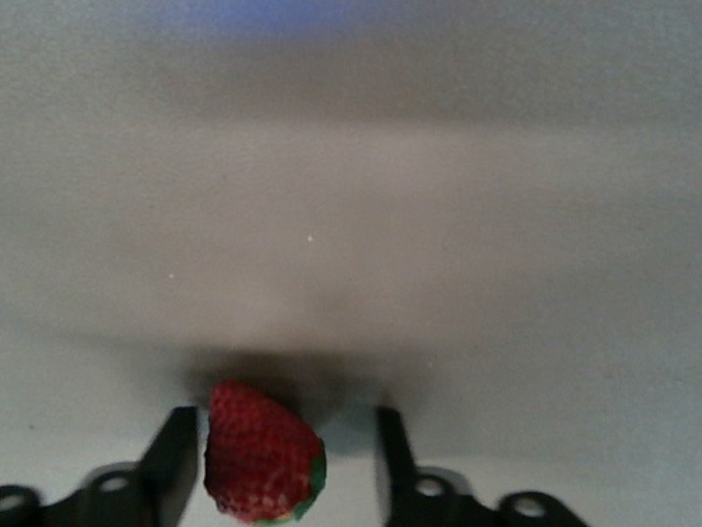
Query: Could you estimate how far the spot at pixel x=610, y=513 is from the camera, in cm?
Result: About 17.7 cm
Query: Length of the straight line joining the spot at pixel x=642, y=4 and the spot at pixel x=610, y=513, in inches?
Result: About 5.9 in
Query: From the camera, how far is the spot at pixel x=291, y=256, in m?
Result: About 0.132 m
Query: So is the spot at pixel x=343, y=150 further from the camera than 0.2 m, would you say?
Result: No
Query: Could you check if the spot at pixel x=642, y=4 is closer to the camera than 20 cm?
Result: Yes
